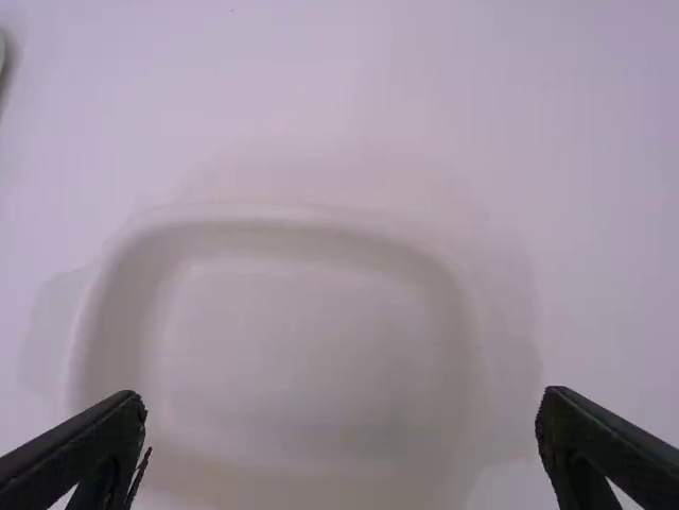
In the direction the gripper is pointing, how far off is the white empty dish at 308,329? (in inches) Answer in JSON. -> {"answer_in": 4.6}
left or right of the jaws: the white empty dish at 308,329
Answer in JSON. -> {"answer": "left"}
